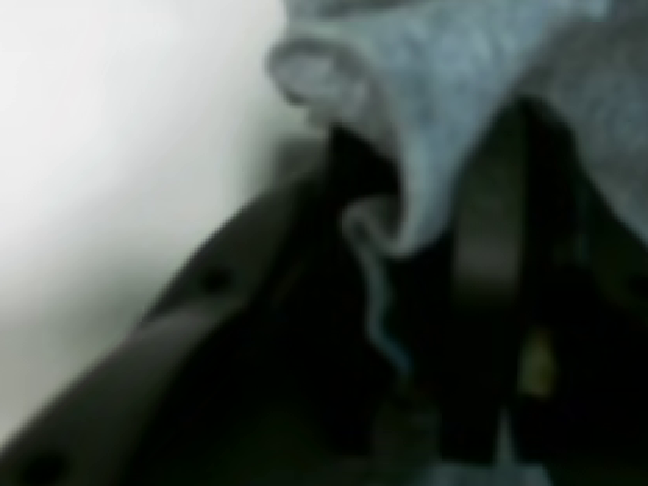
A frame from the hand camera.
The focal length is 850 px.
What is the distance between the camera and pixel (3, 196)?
6.0 inches

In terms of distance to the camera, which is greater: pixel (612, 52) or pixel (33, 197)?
pixel (33, 197)

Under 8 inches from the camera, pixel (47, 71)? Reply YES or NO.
YES

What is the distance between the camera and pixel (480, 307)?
3.6 inches

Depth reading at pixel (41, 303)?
6.3 inches

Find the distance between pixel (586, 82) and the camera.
5.1 inches

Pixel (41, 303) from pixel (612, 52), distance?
4.2 inches

